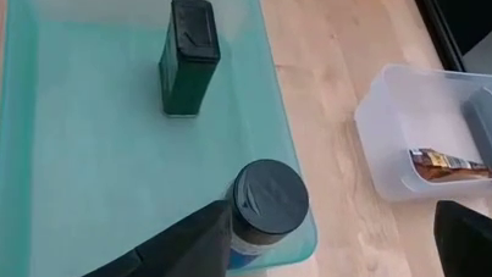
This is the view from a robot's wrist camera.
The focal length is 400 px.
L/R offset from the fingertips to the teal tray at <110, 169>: Left: 15.2 centimeters
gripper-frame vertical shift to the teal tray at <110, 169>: Down: 6.6 centimeters
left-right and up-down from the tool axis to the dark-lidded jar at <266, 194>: Left: 2.6 centimeters / down: 4.5 centimeters
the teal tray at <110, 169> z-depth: 29.9 centimeters
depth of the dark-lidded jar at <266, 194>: 21.5 centimeters
